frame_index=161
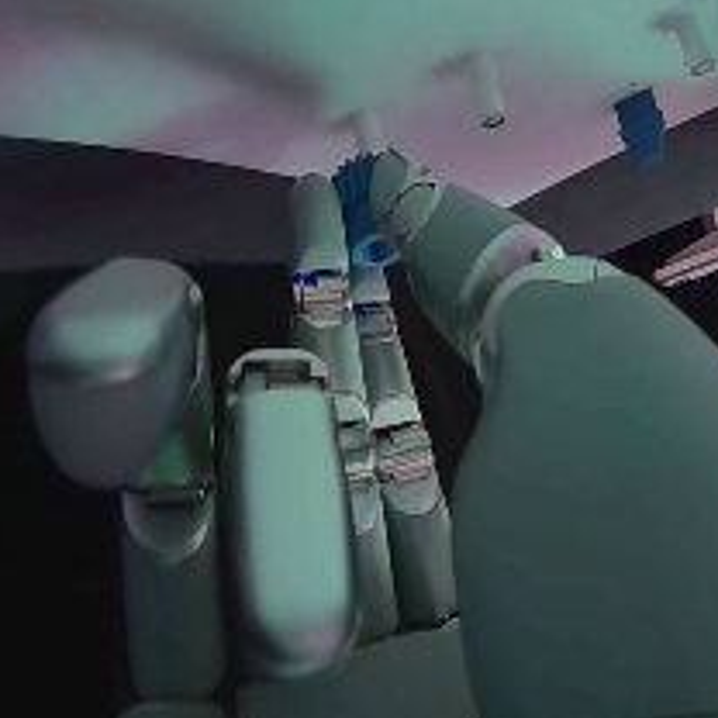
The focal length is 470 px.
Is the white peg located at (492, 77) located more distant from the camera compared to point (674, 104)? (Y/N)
N

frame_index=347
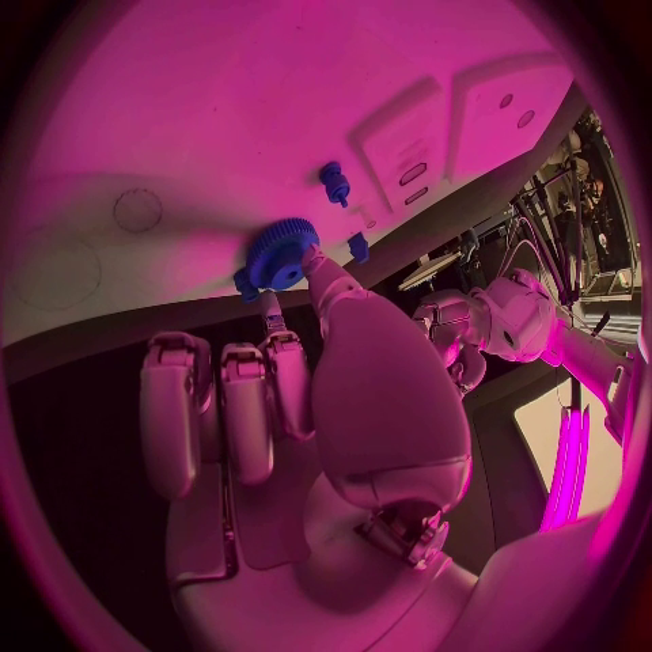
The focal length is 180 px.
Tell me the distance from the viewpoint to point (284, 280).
14.0 centimetres

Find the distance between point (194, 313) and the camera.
19.3 centimetres

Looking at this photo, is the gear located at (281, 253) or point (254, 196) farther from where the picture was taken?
the gear located at (281, 253)

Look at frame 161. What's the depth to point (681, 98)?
17.4 centimetres

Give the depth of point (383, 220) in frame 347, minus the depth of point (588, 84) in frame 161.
3.0 centimetres

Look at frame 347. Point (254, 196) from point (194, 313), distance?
16.4 centimetres

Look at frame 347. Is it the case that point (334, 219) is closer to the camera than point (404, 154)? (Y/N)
N

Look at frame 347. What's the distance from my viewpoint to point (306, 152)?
7.6 centimetres

